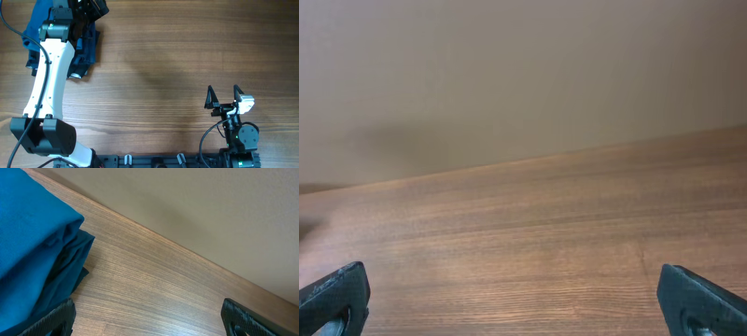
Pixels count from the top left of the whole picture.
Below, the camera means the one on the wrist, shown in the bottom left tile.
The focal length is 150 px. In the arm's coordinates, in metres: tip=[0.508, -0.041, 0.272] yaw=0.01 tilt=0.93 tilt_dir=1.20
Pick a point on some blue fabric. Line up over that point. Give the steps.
Blue fabric: pixel (28, 238)
Where the gripper would land: (90, 310)
Error right in the image ≈ -0.101 m
Error up in the image ≈ 0.074 m
Image right, in the arm's axes = (cos(yaw), sin(yaw)) = (cos(0.01), sin(0.01)) = (1.000, 0.010)
Image up, in the arm's axes = (-sin(yaw), cos(yaw)) = (-0.010, 1.000)
Move = error right × image right + error up × image up = -0.101 × (1.000, 0.010) + 0.074 × (-0.010, 1.000) = (-0.102, 0.073) m
Goal = tip + move = (0.508, -0.041) + (-0.102, 0.073) = (0.406, 0.032) m
Length of the move = √((-0.102)² + 0.073²) = 0.125 m
Lined up to begin with (within 0.02 m)? 0.125 ≥ 0.02, so no
